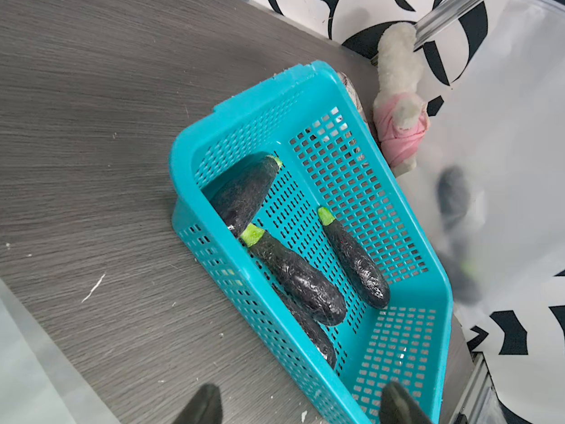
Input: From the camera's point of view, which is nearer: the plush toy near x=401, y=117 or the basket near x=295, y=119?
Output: Should be the basket.
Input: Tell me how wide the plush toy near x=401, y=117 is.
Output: About 0.086 m.
